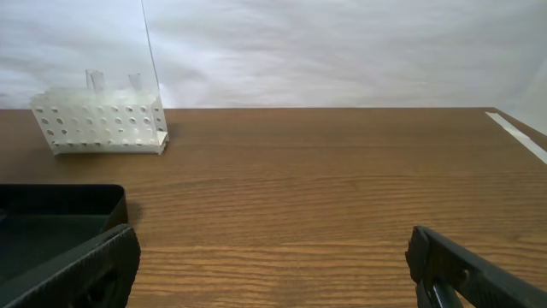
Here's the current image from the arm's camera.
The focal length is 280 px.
How big is the sideways gap from the hand to the rack at pixel (101, 124), and which way? Reply in plain English.

Approximately 28.5 cm to the left.

Report the distance the rack at pixel (101, 124) lies ahead of the fingertips along the gripper's heading. Reply in plain English.

Estimated 29.8 cm.

